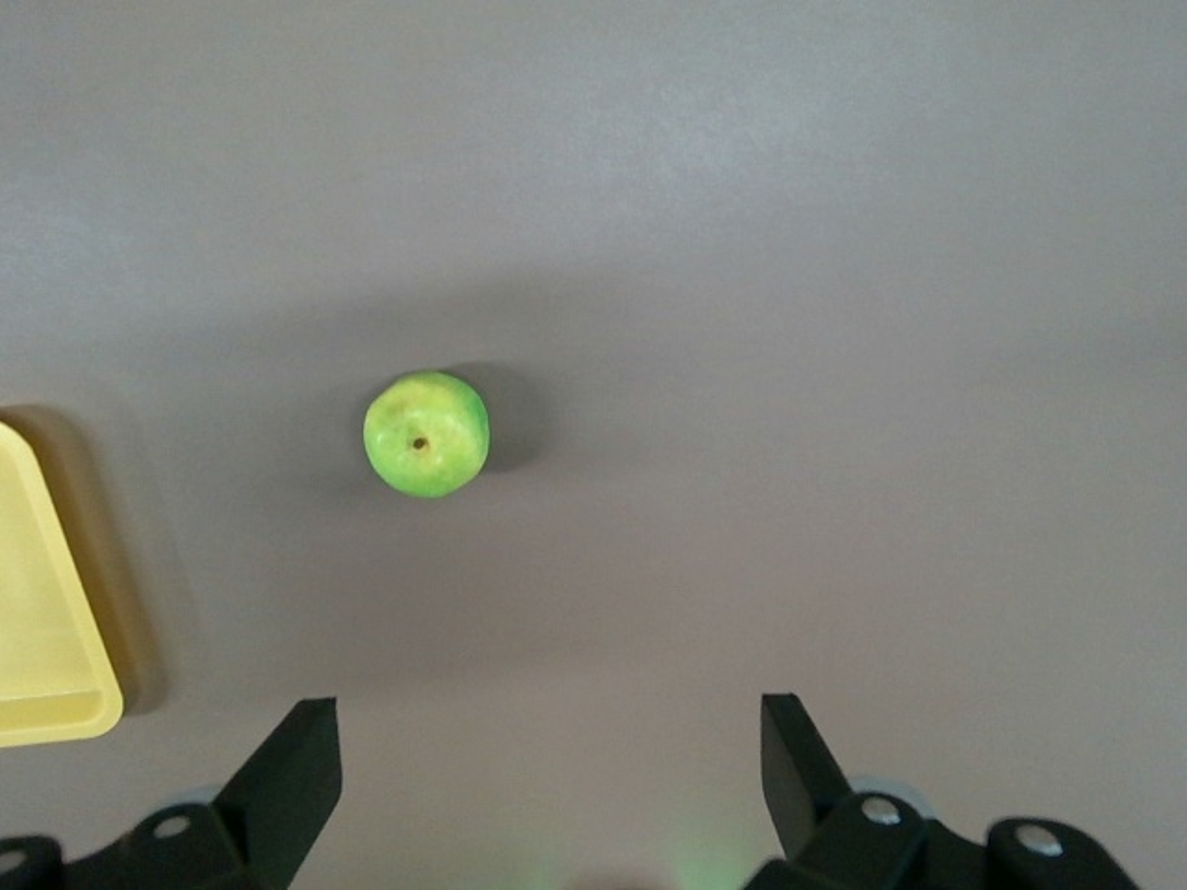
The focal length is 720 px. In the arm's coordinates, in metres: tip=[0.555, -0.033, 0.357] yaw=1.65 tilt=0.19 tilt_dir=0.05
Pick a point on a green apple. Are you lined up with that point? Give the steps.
Green apple: pixel (427, 431)
Going straight down, the gripper lands at: (579, 379)
Offset right in the picture ≈ -0.093 m
Offset up in the picture ≈ -0.018 m
Picture right, in the arm's axes = (cos(yaw), sin(yaw)) = (cos(1.65), sin(1.65)) = (-0.079, 0.997)
Picture up, in the arm's axes = (-sin(yaw), cos(yaw)) = (-0.997, -0.079)
Move = offset right × picture right + offset up × picture up = -0.093 × (-0.079, 0.997) + (-0.018) × (-0.997, -0.079) = (0.025, -0.091) m
Target = tip + move = (0.555, -0.033) + (0.025, -0.091) = (0.580, -0.124) m
Length of the move = √(0.025² + (-0.091)²) = 0.094 m
Lined up (within 0.02 m)? 0.094 ≥ 0.02, so no
